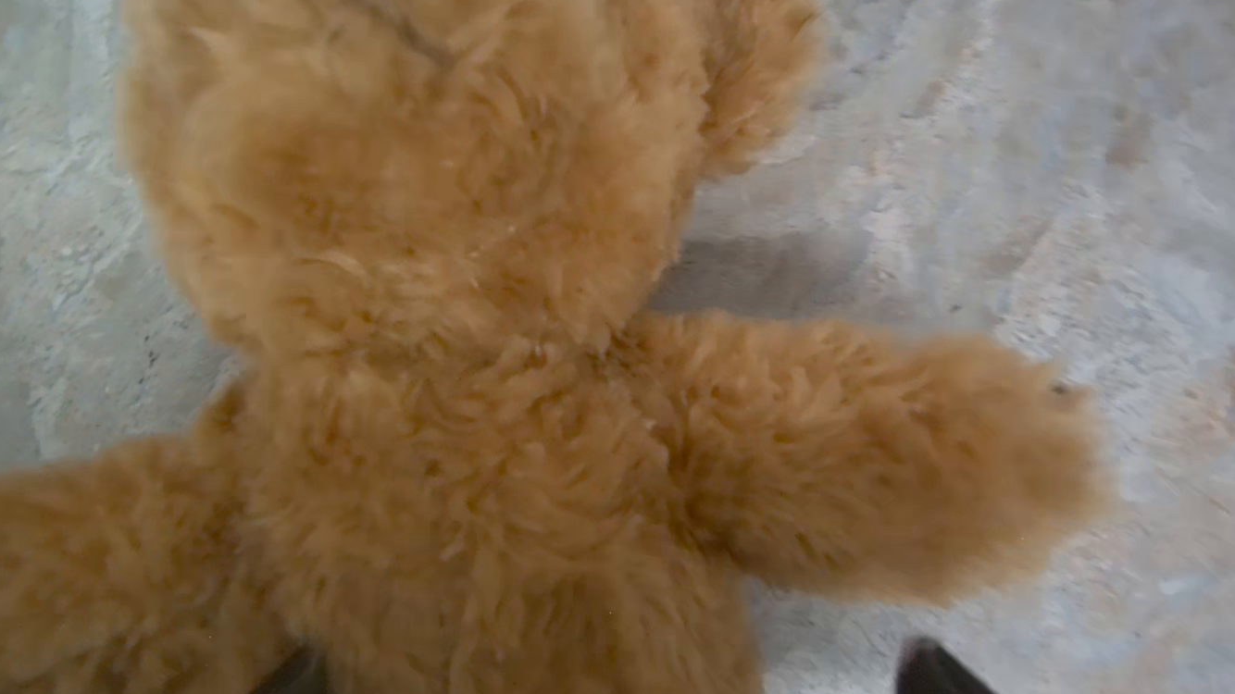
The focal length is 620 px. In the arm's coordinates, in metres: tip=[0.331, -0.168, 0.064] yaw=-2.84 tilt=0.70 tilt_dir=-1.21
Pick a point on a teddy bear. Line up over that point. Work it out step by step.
Teddy bear: at (464, 43)
Spot straight below the gripper: (623, 599)
Offset right in the picture ≈ -0.019 m
Offset up in the picture ≈ 0.083 m
Picture right, in the arm's axes = (cos(yaw), sin(yaw)) = (cos(-2.84), sin(-2.84)) = (-0.955, -0.297)
Picture up, in the arm's axes = (-sin(yaw), cos(yaw)) = (0.297, -0.955)
Move = offset right × picture right + offset up × picture up = -0.019 × (-0.955, -0.297) + 0.083 × (0.297, -0.955) = (0.043, -0.074) m
New position = tip + move = (0.331, -0.168) + (0.043, -0.074) = (0.374, -0.242) m
Distance to move = √(0.043² + (-0.074)²) = 0.086 m
Lined up before moving (within 0.02 m)? 0.086 ≥ 0.02, so no
